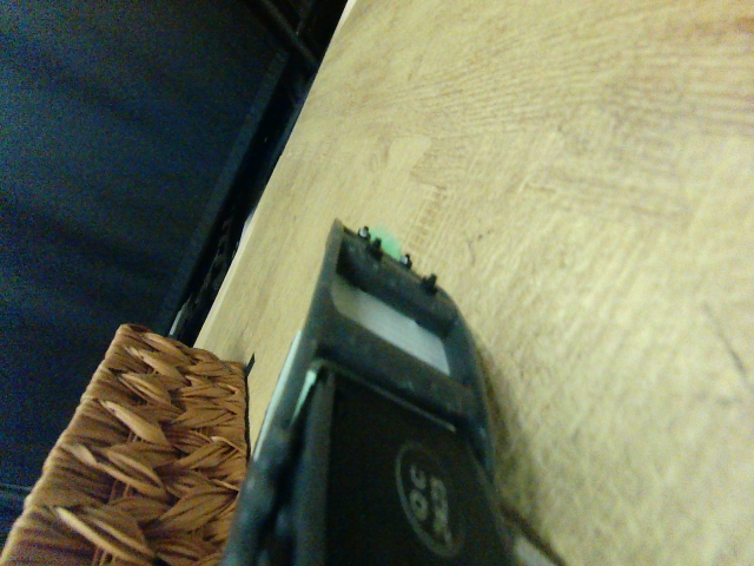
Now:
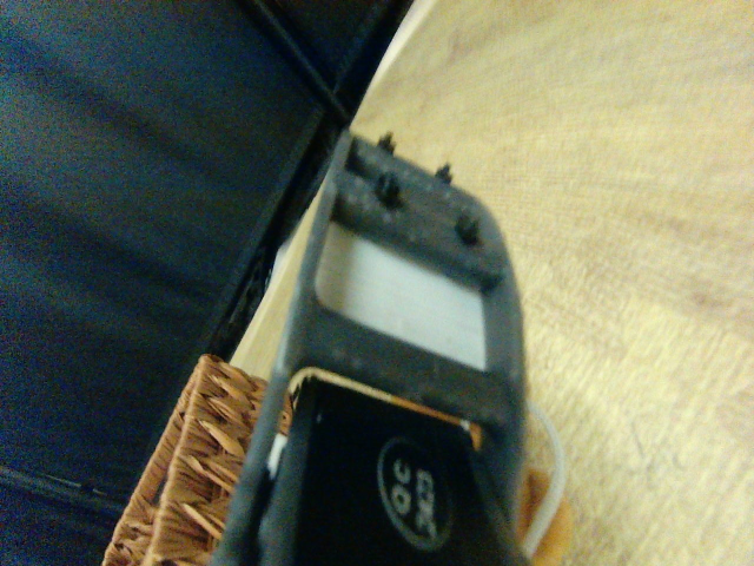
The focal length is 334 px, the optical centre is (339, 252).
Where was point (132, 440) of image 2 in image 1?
hidden
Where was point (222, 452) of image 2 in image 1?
[133, 438]
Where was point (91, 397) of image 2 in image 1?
[46, 387]
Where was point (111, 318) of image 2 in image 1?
[58, 301]
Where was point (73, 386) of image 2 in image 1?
[24, 376]
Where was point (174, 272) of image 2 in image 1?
[127, 247]
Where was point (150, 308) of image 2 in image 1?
[102, 287]
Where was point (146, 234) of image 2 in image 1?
[89, 205]
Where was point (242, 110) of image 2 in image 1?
[187, 59]
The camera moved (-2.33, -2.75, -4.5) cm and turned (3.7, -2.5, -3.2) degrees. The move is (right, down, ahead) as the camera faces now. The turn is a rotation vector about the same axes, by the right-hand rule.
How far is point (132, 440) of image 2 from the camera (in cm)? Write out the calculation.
Same point in image 1: hidden, so can't triangulate
Depth by eye ≈ 61.4 cm
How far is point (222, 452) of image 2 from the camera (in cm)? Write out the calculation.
Same point in image 1: (133, 438)
Lens distortion: small
With the camera's turn undone = (133, 438) rotated by (-3.7, 2.5, 3.2) degrees = (135, 450)
Disparity in x = 135 - 222 = -87 px
Pixels from centre = 135 - 339 = -204 px
Depth = (focal length * move right - pixels from centre * move ahead) / disparity = (334 * (-2.33) - (-204) * (-4.5)) / (-87) = (-778.22 - 918) / (-87) = -1696.22 / (-87) = 19.5 cm
